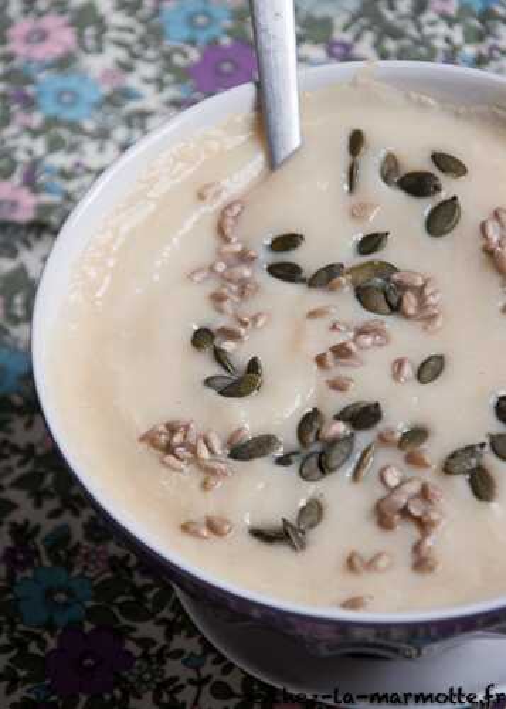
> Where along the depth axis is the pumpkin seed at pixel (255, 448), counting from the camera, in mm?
477 mm or so.
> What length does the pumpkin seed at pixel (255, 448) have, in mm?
I'd say 12 mm.
